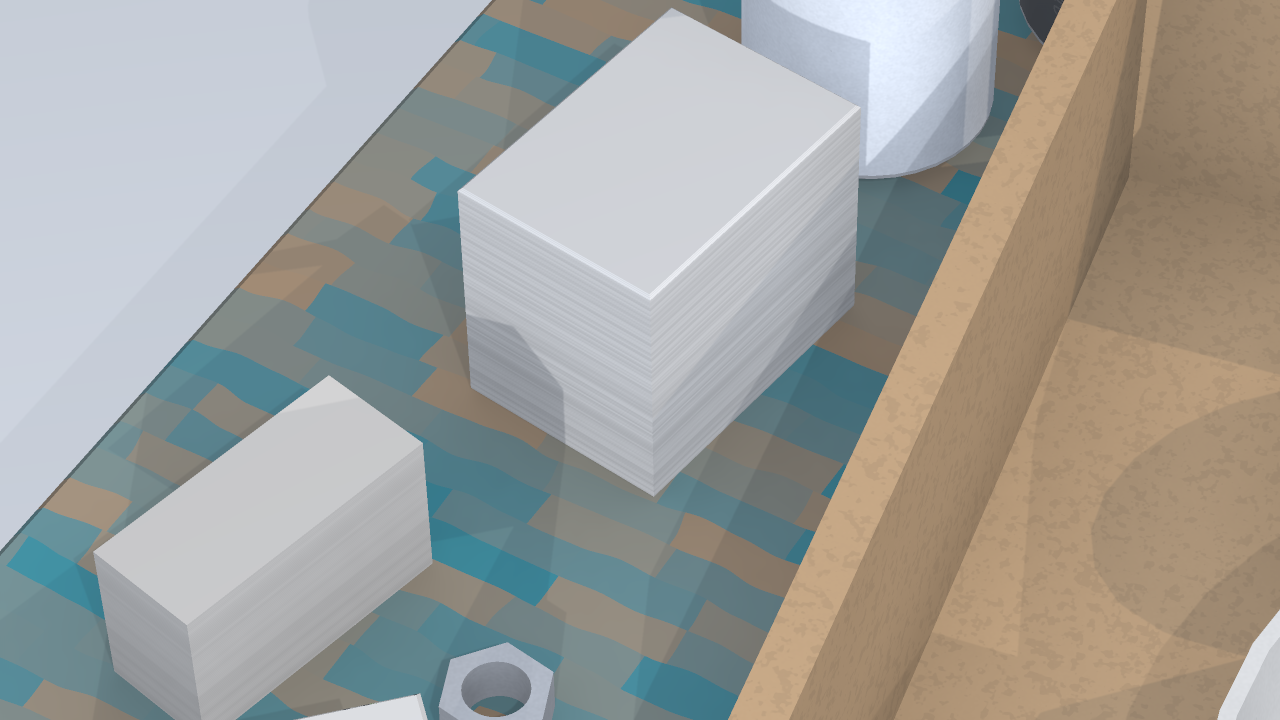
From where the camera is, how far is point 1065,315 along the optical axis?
808 millimetres

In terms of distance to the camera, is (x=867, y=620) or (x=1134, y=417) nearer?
(x=867, y=620)

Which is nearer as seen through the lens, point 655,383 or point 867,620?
point 867,620

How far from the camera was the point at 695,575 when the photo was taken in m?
0.77

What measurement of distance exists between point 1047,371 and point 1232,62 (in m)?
0.07

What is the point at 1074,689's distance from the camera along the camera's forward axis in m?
0.75

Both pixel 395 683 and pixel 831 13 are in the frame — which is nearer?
pixel 395 683

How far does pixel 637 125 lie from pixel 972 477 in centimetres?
9.3

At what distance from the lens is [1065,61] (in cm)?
75.7

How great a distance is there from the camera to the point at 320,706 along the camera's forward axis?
75.2 centimetres

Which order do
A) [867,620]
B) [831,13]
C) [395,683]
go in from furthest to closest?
1. [831,13]
2. [395,683]
3. [867,620]

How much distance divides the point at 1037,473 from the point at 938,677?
0.05 m

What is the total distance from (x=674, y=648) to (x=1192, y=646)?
9.6 cm

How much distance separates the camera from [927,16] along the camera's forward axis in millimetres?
807

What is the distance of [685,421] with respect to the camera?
78.0cm

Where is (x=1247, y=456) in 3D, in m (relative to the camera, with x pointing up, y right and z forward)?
(-0.019, 0.118, 0.786)

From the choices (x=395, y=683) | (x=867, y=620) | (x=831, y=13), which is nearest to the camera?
(x=867, y=620)

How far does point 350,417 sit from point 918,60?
0.473ft

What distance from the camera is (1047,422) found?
2.600ft

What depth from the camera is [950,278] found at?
0.72 metres

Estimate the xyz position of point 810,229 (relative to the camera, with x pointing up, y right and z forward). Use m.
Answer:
(0.025, 0.033, 0.785)

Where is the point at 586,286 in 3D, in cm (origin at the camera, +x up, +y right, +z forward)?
(1.4, -1.0, 75.5)

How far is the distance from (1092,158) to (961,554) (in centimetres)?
8.4
